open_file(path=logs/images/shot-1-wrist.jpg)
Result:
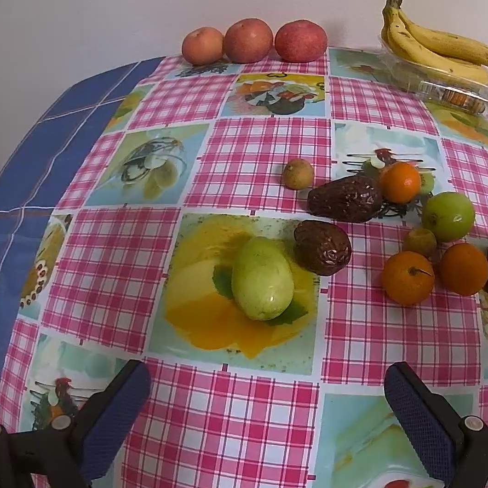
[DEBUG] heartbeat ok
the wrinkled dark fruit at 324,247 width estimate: 37 mm
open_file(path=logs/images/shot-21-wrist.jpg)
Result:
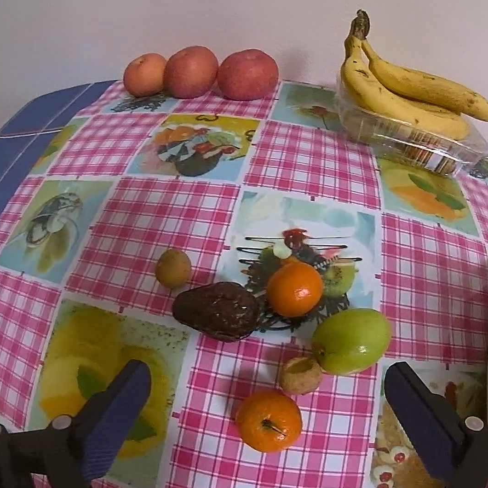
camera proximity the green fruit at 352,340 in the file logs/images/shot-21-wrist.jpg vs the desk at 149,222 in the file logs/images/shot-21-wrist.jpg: The green fruit
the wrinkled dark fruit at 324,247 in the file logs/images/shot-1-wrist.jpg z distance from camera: 173 mm
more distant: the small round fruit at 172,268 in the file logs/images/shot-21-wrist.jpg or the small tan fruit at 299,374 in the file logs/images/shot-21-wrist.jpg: The small round fruit
